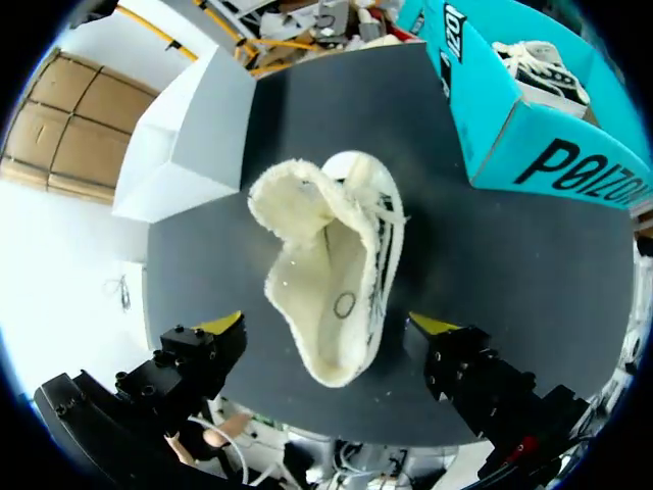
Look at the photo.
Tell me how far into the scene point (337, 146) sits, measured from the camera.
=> Close to 11.1 in.
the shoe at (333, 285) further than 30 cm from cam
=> nope
